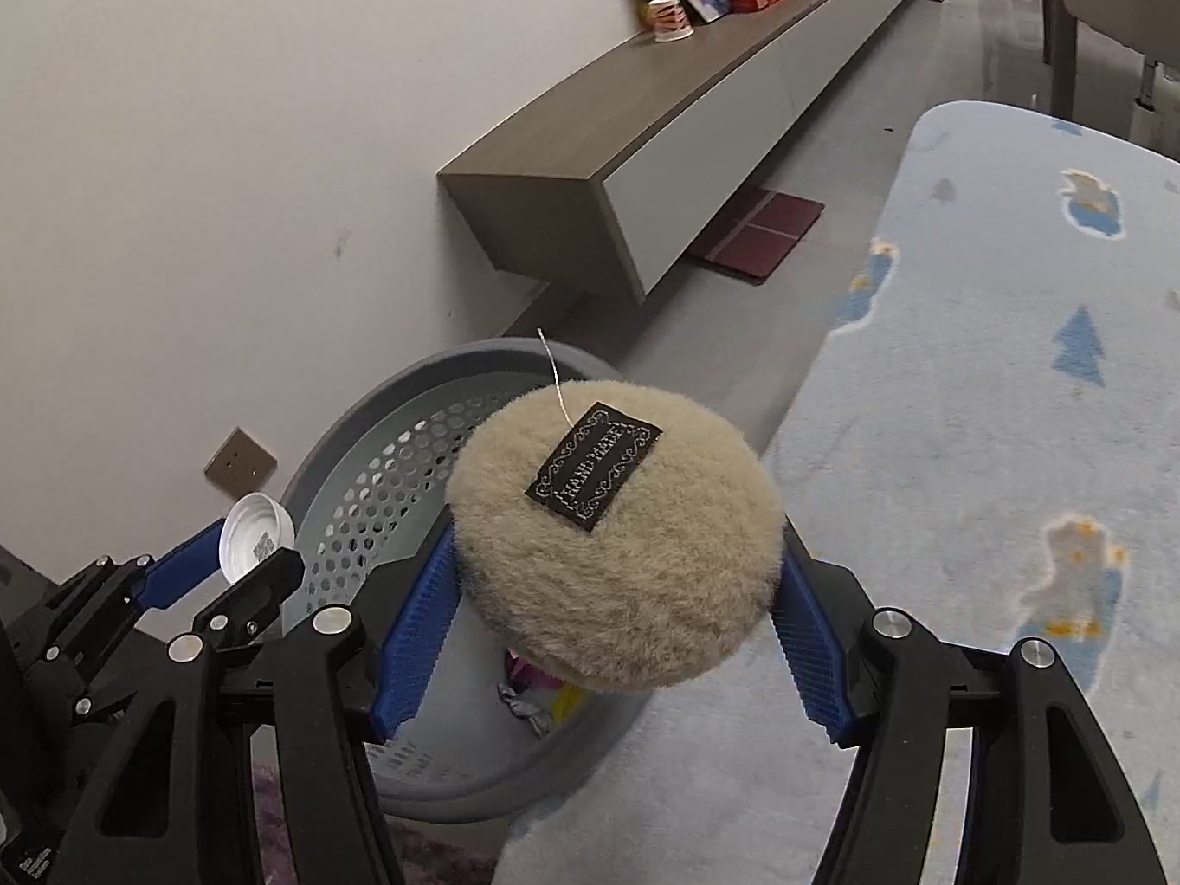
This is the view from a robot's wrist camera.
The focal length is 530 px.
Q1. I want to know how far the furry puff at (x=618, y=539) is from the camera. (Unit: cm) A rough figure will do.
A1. 9

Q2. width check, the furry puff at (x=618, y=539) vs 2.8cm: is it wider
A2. Yes

